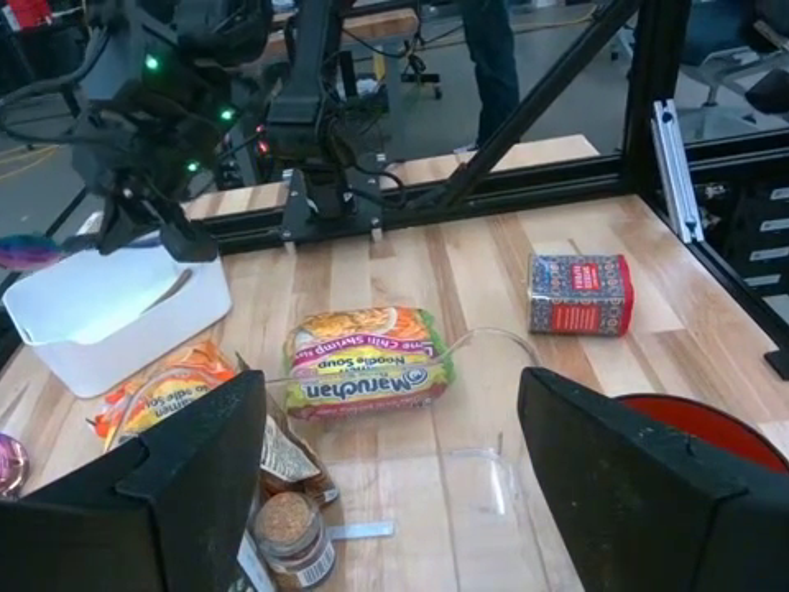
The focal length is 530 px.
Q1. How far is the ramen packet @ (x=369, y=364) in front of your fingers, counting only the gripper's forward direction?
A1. 28.5cm ahead.

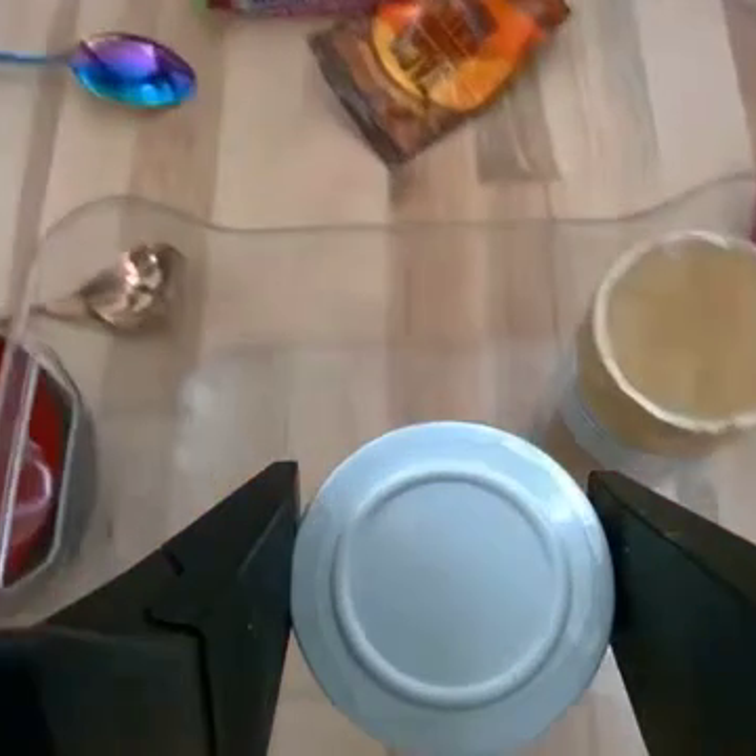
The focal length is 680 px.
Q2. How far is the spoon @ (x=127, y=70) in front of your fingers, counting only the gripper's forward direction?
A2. 29.4cm ahead.

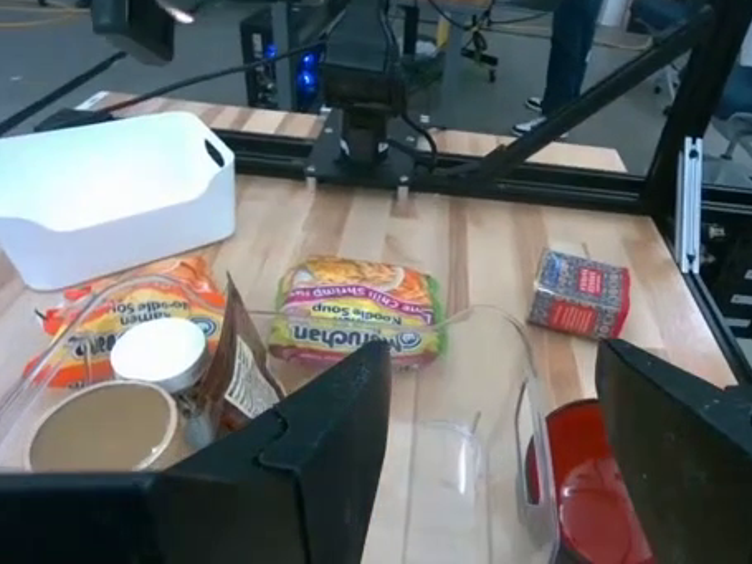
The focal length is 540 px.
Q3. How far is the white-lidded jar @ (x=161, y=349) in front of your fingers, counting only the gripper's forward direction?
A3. 14.6cm ahead.

